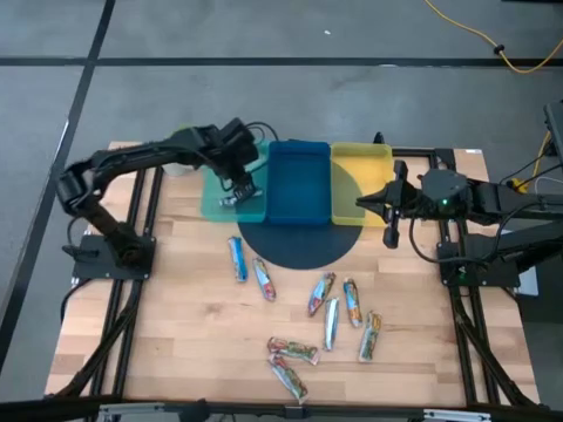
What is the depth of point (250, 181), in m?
0.921
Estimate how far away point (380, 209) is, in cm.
76.6
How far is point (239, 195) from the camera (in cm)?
91.6
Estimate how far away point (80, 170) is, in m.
0.727
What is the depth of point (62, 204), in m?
0.680
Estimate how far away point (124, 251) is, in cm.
92.3
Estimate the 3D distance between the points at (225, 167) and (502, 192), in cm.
58.2
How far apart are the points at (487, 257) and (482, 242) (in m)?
0.038
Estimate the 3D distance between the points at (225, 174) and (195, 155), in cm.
14.3
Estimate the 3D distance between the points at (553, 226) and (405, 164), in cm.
34.5
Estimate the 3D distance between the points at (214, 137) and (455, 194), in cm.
50.3
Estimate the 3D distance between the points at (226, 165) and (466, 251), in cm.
61.8
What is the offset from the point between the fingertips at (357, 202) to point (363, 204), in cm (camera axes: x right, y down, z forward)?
0.9, 0.5, -1.8
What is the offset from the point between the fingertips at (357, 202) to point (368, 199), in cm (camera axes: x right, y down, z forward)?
2.3, -0.5, -1.2
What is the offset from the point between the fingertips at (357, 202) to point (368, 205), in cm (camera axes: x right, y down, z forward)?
2.0, 0.8, -2.8
